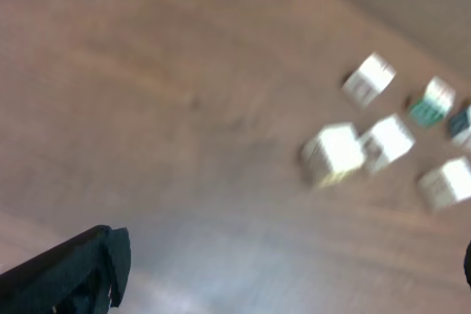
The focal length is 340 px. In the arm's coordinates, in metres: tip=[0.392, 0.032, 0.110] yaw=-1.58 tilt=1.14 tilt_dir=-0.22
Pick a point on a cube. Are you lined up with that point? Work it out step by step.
Cube: at (371, 79)
Spot straight below the gripper: (189, 307)
Error right in the image ≈ 0.124 m
Error up in the image ≈ 0.192 m
Image right, in the arm's axes = (cos(yaw), sin(yaw)) = (cos(-1.58), sin(-1.58)) = (-0.009, -1.000)
Image up, in the arm's axes = (-sin(yaw), cos(yaw)) = (1.000, -0.009)
Move = error right × image right + error up × image up = 0.124 × (-0.009, -1.000) + 0.192 × (1.000, -0.009) = (0.191, -0.126) m
Target = tip + move = (0.392, 0.032) + (0.191, -0.126) = (0.583, -0.094) m
Distance to move = √(0.191² + (-0.126)²) = 0.229 m
Lined up (within 0.02 m)? 0.229 ≥ 0.02, so no
